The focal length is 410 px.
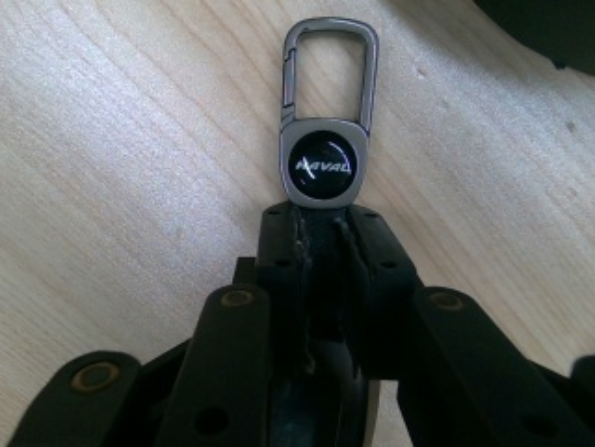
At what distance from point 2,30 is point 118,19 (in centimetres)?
2.8

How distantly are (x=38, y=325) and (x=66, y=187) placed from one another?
4.3 centimetres

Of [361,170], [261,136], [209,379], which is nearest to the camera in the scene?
[209,379]

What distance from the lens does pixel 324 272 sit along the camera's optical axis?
0.270 ft

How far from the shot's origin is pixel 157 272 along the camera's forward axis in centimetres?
11.1

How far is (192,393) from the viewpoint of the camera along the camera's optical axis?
51 mm

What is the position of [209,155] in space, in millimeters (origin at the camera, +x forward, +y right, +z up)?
(102, -22, 17)

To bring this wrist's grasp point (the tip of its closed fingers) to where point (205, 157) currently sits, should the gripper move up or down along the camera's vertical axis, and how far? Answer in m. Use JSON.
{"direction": "up", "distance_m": 0.023}

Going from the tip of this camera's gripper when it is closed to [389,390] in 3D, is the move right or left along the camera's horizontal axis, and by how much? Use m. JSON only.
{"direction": "right", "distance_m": 0.019}

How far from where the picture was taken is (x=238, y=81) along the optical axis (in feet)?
0.319

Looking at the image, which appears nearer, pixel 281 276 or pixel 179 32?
pixel 281 276

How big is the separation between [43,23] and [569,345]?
164mm

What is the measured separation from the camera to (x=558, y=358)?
12.0 cm

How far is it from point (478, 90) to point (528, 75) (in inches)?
0.48

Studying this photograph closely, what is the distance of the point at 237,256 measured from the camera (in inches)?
4.32

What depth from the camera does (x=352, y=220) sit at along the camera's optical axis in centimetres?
8.2

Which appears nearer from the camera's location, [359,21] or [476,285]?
[359,21]

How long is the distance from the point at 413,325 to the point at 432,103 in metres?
0.057

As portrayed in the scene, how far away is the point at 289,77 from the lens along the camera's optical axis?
0.308 ft

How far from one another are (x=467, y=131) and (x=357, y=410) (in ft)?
0.232

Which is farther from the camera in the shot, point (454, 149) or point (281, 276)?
point (454, 149)

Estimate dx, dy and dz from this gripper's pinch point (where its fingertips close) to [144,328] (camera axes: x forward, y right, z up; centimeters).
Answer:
(0.2, -5.0, -2.4)

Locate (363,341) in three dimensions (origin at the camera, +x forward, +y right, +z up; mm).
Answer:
(74, 12, -21)

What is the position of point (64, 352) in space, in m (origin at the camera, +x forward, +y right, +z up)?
(0.117, -0.069, -0.038)

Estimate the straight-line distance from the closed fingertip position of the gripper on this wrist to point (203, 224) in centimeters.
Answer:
3.2

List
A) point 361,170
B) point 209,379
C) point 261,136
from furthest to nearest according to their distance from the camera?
point 261,136 → point 361,170 → point 209,379

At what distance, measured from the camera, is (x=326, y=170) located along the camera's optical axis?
79mm
